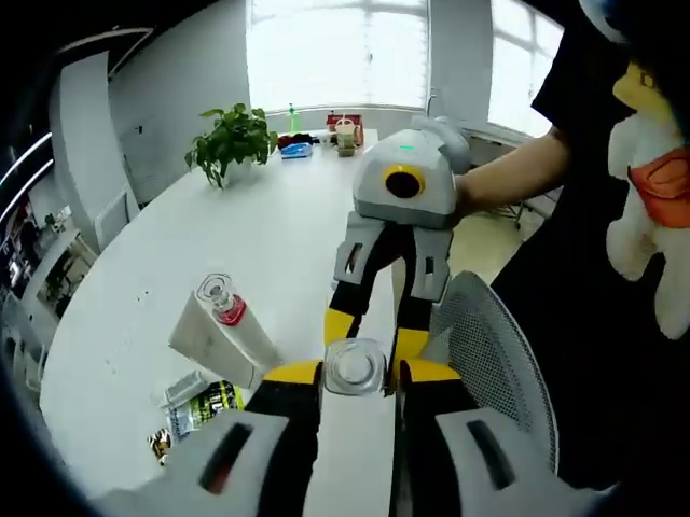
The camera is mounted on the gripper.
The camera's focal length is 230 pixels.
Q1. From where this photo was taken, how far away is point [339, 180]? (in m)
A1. 0.794 m

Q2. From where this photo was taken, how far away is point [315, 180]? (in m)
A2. 0.799 m

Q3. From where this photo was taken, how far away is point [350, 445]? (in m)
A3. 0.224 m

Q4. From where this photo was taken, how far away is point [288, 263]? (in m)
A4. 0.479 m

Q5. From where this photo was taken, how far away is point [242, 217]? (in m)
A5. 0.633 m

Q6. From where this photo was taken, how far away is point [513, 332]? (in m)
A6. 0.175 m

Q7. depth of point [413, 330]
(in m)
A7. 0.137 m

